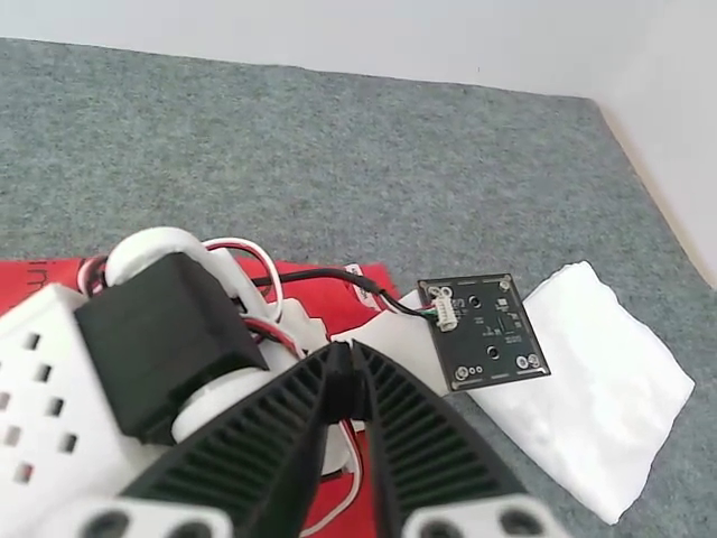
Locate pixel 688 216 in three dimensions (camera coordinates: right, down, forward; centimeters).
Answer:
(33.0, -5.4, 52.2)

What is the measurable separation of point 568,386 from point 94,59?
462 mm

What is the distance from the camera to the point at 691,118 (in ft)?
1.76

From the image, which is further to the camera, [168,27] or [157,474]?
[168,27]

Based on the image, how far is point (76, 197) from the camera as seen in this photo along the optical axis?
0.37 metres

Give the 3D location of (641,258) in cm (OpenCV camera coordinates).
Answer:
(24.7, -1.0, 45.7)

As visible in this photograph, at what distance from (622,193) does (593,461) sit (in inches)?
11.03

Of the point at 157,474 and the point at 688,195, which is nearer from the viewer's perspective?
the point at 157,474

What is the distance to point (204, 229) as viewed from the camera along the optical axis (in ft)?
1.24

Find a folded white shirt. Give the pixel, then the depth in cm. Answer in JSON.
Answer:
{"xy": [594, 381], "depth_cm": 34.8}

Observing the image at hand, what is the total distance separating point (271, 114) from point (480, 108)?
211 millimetres

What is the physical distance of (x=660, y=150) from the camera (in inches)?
22.07

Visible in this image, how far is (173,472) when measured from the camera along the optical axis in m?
0.08

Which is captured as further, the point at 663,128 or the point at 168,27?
the point at 663,128

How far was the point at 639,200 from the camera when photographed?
0.50 m

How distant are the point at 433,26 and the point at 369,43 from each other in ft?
0.22

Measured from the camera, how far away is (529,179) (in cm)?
47.8

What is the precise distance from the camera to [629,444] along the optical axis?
0.33m
